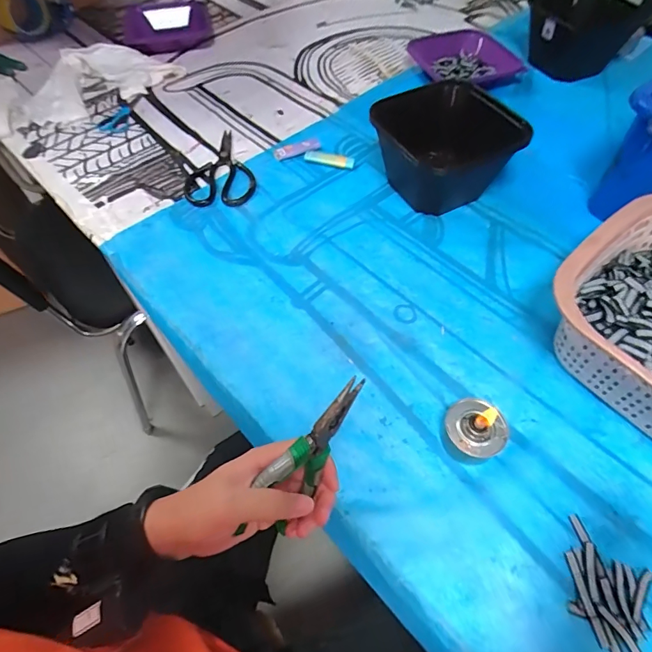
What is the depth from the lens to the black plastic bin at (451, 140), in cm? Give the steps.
Opposite edges: (386, 177), (532, 128)
Actual size across the view ~ 22.6 cm
Size in pixels = sqrt((532 - 386)**2 + (177 - 128)**2) = 154 px
Focal length ~ 420 px
Distance from the camera = focal length * actual size / size in pixels = 420 * 22.6 / 154 = 61.6 cm
